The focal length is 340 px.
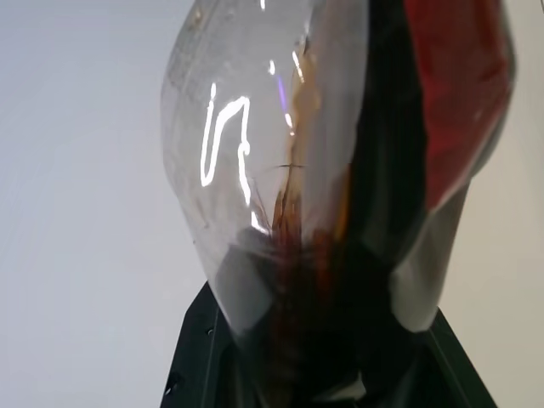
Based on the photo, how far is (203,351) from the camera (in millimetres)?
65

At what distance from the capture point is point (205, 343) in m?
0.07

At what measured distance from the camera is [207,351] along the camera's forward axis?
0.214 feet

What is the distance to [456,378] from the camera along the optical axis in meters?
0.06

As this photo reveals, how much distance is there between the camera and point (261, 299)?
6.7cm
